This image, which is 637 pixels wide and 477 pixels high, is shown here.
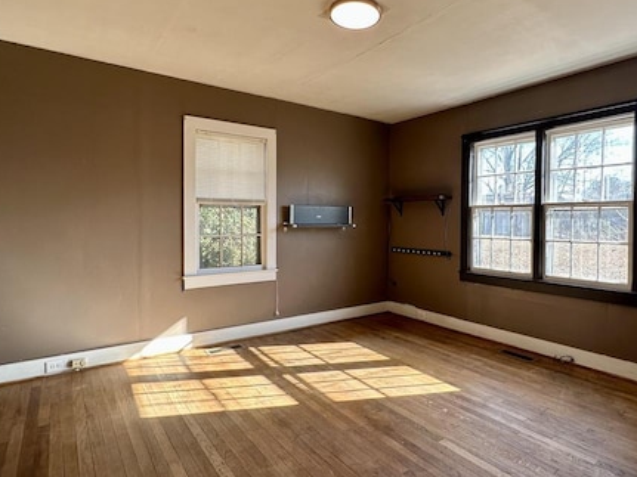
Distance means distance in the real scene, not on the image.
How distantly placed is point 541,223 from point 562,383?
149 centimetres

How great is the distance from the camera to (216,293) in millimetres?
4294

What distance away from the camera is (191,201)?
409cm

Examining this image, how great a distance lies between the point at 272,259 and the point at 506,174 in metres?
2.77

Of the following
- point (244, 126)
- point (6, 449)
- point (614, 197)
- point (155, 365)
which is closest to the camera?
point (6, 449)

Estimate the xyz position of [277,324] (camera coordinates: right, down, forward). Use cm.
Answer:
(-45, 99, 467)

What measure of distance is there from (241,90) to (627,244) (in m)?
4.00

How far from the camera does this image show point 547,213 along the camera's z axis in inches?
143

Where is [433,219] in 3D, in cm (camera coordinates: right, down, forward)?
(149, -25, 485)

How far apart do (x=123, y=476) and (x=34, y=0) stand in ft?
9.42

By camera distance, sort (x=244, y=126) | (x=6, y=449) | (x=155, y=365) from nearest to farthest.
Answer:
(x=6, y=449)
(x=155, y=365)
(x=244, y=126)

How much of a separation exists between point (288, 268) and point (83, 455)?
2.72 m

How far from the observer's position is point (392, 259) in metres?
5.52

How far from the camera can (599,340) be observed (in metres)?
3.23

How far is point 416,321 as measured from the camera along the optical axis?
5.04 m

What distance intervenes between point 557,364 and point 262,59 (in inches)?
150

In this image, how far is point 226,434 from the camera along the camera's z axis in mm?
2503

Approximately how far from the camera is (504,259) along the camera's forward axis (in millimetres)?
4081

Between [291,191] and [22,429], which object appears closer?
[22,429]

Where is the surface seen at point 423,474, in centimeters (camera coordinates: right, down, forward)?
(56, 122, 201)

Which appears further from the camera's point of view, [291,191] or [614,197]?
[291,191]

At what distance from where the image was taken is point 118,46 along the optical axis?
3294 mm
